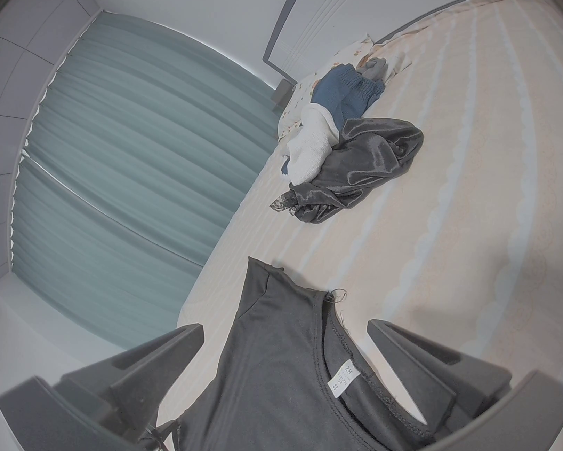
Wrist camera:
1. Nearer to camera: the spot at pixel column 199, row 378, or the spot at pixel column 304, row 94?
spot at pixel column 199, row 378
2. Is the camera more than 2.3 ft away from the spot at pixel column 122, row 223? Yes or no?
Yes.
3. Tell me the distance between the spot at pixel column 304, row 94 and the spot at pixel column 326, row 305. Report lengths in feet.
2.8
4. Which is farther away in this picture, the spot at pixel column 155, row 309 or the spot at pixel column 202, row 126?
spot at pixel column 155, row 309
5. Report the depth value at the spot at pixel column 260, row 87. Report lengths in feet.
4.5
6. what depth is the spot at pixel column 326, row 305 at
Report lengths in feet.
0.6
